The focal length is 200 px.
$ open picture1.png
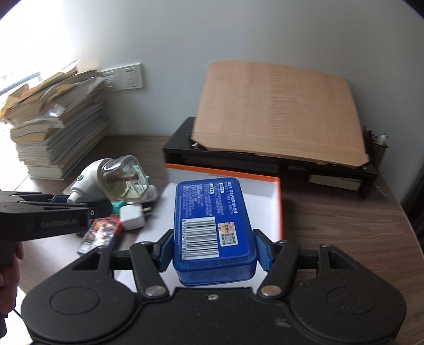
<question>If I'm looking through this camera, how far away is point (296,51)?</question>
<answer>39.3 cm</answer>
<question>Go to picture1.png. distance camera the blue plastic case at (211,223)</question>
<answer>12.9 cm</answer>
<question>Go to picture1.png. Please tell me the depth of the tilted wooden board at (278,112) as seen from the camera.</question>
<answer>38.9 cm</answer>
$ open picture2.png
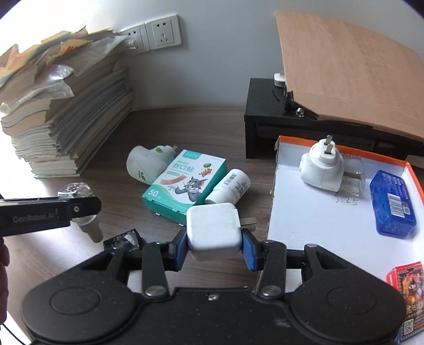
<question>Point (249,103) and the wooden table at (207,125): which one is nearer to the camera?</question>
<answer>Point (249,103)</answer>
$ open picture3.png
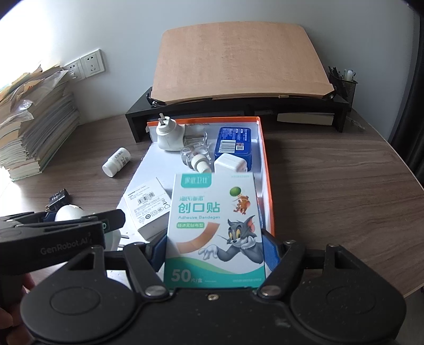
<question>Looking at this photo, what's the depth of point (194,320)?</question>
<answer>4.5 cm</answer>
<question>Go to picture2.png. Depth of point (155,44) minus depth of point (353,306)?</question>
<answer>33.0 cm</answer>
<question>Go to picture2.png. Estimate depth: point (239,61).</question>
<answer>37.8 cm</answer>
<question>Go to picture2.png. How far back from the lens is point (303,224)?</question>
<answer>21.0 cm</answer>
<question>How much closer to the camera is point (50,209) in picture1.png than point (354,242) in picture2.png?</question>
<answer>7.1 cm</answer>
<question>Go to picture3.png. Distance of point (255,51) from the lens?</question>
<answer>36.2 cm</answer>
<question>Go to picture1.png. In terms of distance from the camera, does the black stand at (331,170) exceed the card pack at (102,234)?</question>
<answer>Yes</answer>
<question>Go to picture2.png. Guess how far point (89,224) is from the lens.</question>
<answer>17.6 cm</answer>
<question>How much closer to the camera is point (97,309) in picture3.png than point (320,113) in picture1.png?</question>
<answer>33.6 cm</answer>
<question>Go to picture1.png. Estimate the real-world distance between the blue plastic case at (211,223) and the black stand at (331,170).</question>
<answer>32.7 cm</answer>
